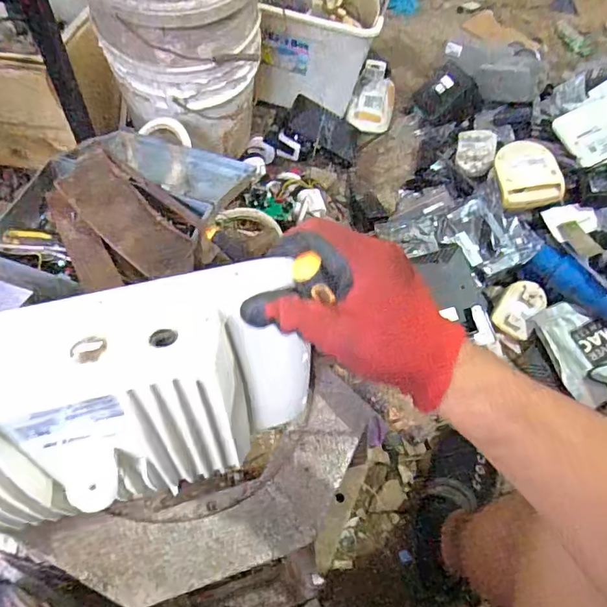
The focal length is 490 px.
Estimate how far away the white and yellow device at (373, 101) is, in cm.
127.8
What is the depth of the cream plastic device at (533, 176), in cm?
101.0
